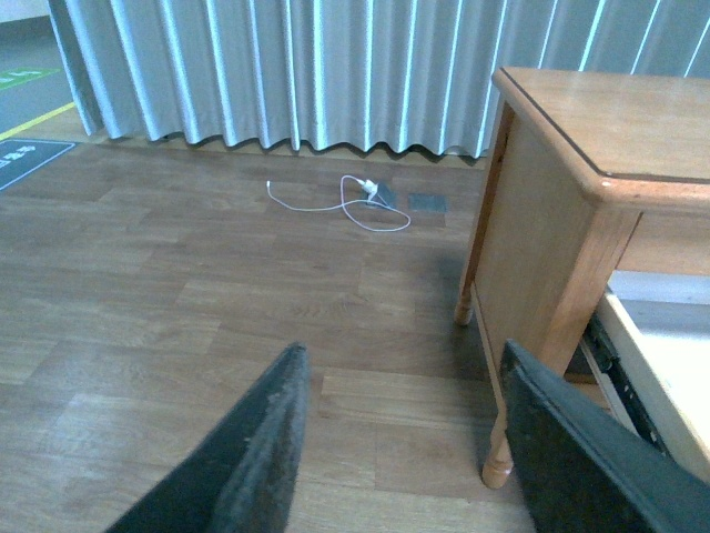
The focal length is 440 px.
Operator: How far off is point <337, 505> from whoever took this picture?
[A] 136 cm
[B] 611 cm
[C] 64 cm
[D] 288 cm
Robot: [C]
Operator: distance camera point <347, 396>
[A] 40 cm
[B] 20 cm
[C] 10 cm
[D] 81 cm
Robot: [D]
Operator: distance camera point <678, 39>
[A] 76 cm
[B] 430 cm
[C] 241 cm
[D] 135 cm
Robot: [D]
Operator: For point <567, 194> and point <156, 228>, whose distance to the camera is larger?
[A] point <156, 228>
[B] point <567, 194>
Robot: [A]
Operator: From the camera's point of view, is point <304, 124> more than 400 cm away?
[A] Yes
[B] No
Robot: [B]
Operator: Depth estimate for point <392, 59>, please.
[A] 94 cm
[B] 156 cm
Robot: [B]
